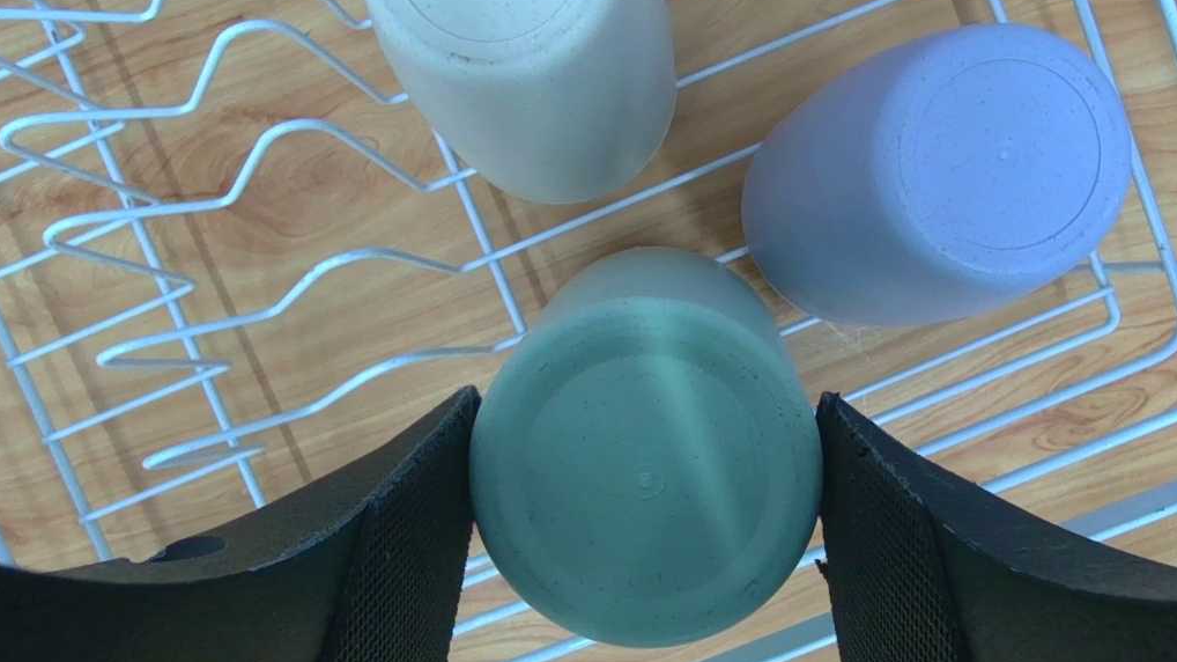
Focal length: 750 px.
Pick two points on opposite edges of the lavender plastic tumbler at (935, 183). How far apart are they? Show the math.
True span ≈ 6.0 cm
Edges: (892, 47), (977, 314)
Span in pixels = √((977 − 892)² + (314 − 47)²) = 280 px
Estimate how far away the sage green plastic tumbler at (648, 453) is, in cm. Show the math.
True span ≈ 5.9 cm
Edges: (513, 353), (798, 563)
Span in pixels = √((798 − 513)² + (563 − 353)²) = 354 px
Distance = focal length × true span ÷ span in pixels = 750 × 5.9 ÷ 354 = 12.5 cm
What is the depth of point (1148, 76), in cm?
27.2
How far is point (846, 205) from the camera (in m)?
0.16
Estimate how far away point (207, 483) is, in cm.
28.5
